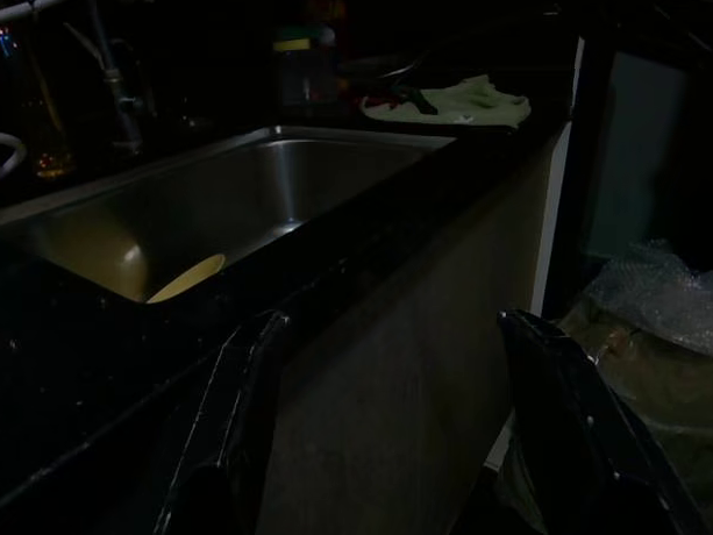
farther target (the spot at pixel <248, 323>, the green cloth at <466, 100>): green cloth at <466, 100>
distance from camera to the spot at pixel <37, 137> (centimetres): 56.7
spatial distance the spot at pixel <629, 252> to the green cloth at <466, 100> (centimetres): 49.4
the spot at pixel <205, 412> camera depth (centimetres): 7.4
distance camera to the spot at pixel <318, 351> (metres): 0.359
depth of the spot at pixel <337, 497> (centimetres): 45.0
